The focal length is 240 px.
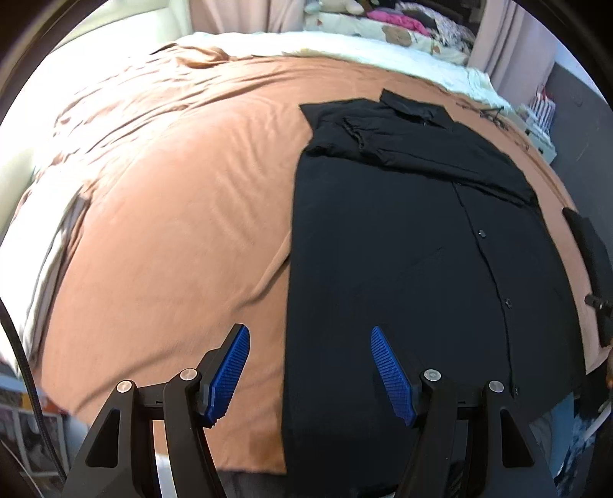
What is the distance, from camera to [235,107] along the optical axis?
392mm

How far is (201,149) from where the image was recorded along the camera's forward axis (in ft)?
1.034

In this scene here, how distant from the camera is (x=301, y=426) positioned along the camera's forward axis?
0.144m

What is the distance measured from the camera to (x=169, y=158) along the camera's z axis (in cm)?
30.3

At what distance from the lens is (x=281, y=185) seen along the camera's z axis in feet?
0.920

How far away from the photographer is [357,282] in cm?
20.6

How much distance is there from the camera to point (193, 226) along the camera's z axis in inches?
9.46

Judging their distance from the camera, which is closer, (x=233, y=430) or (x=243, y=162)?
(x=233, y=430)

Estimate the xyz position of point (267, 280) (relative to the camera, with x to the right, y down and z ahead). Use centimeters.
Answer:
(-3.8, 1.5, 21.6)

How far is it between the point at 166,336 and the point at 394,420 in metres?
0.209

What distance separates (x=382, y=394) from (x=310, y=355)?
0.066 metres

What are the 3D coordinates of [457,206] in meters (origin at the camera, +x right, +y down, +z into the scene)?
(0.210, -0.082, 0.277)

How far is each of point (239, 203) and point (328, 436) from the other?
251 mm

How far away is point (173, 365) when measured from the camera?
168 millimetres

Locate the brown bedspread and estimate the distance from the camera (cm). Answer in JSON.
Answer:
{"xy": [172, 214], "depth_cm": 24.7}

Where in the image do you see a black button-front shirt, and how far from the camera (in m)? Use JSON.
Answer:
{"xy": [414, 252], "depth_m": 0.227}

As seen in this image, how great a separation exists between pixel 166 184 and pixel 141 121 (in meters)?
0.303

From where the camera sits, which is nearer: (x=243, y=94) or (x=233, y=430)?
(x=233, y=430)

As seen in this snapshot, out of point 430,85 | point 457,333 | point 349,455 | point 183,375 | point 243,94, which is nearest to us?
point 183,375
